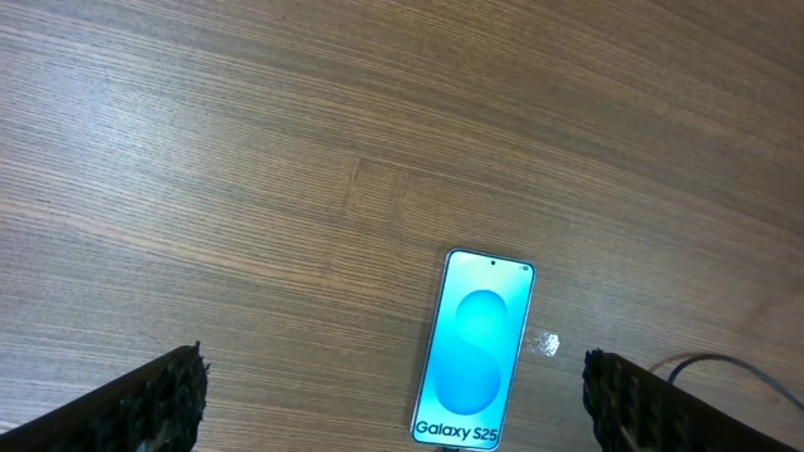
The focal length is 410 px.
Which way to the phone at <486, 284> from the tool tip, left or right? right
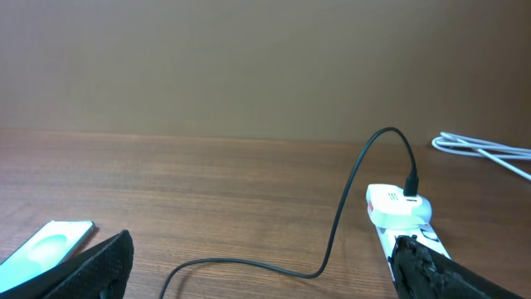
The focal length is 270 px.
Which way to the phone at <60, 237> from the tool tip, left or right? left
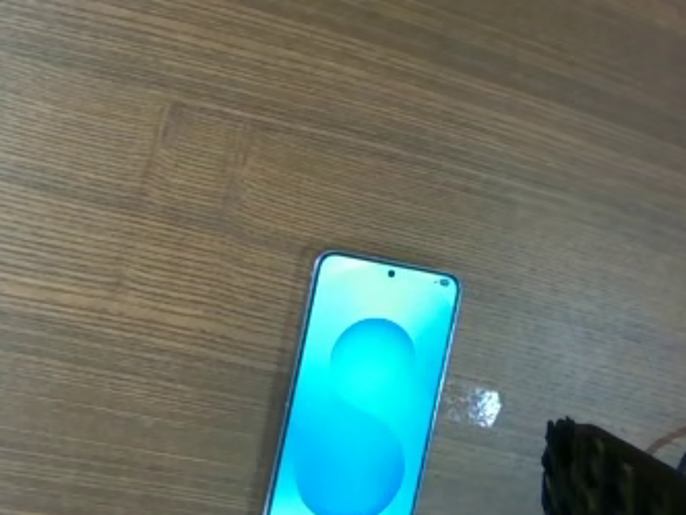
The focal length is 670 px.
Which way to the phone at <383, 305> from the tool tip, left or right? right
